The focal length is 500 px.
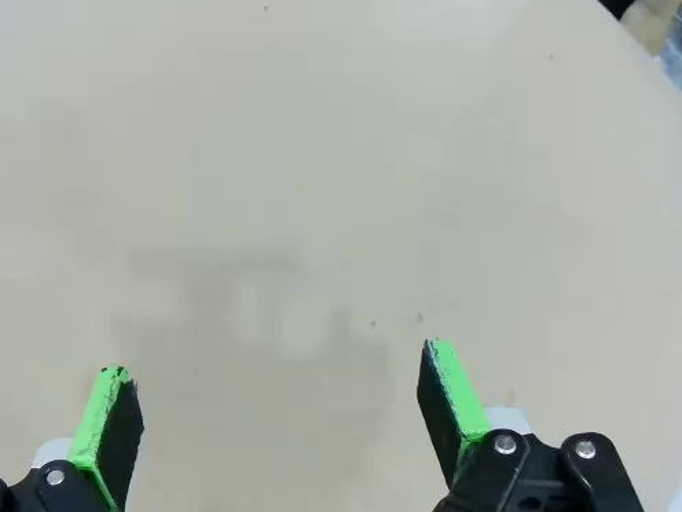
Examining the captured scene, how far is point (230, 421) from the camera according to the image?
253mm

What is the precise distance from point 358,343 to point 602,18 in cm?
34.7

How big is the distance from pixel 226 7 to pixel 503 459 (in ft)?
0.94

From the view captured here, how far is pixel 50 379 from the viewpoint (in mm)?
229

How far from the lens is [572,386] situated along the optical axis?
31.3 cm

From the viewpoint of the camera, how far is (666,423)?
1.115ft

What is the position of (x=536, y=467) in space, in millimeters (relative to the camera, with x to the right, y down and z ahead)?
(42, 44, 94)

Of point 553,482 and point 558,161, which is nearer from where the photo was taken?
point 553,482

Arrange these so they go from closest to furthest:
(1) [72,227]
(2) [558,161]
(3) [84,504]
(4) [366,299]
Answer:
(3) [84,504]
(1) [72,227]
(4) [366,299]
(2) [558,161]

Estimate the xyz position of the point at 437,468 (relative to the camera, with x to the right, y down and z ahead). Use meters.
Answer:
(0.061, 0.129, 0.282)

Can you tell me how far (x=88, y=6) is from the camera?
0.832 ft

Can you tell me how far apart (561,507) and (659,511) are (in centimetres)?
38.2

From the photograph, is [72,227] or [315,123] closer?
[72,227]

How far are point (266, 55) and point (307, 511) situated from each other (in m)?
0.27

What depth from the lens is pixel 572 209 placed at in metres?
0.33

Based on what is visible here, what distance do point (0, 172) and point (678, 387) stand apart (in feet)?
1.70

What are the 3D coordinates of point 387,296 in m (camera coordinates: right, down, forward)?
(0.026, 0.023, 0.283)

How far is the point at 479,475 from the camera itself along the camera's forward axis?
3.39 inches

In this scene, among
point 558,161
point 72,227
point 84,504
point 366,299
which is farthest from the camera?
point 558,161

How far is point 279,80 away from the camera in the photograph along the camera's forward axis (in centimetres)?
27.9

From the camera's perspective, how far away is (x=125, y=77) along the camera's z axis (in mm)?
256

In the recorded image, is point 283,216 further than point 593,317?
No

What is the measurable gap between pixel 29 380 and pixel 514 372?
0.952 ft
